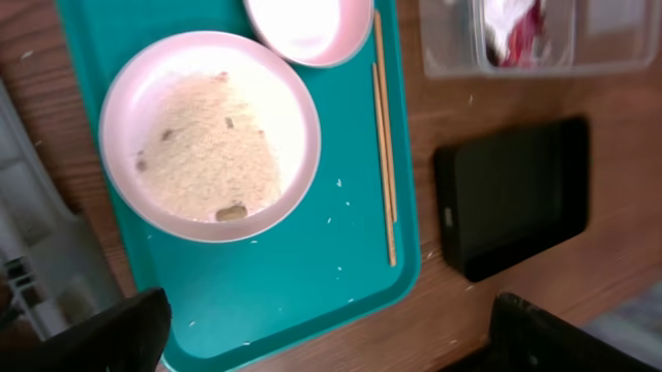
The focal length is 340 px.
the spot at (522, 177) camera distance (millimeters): 505
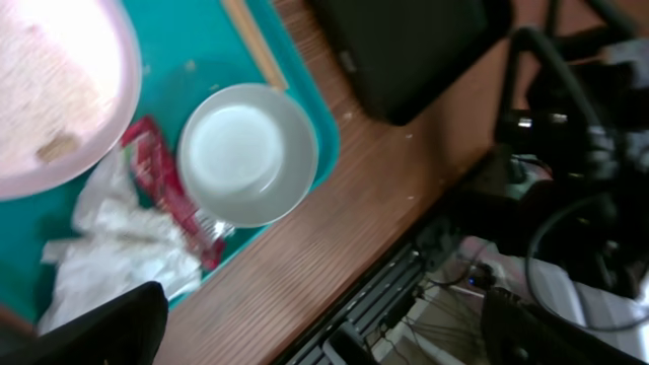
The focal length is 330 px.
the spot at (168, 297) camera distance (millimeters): 288
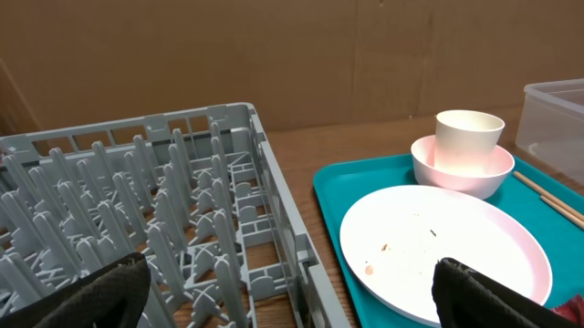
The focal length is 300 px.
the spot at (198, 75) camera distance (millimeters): 538
